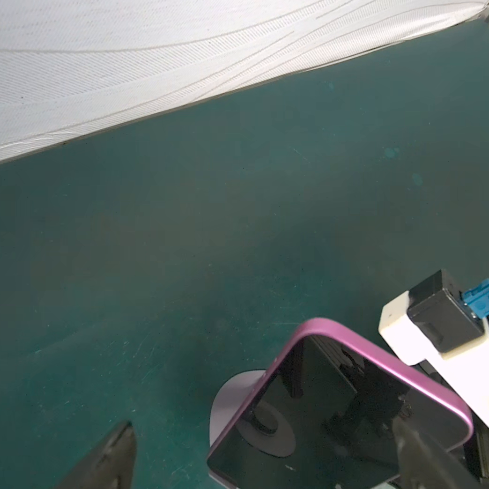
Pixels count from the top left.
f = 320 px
The straight-line distance between the gripper tips and the purple-cased phone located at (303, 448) is 6.2 cm.
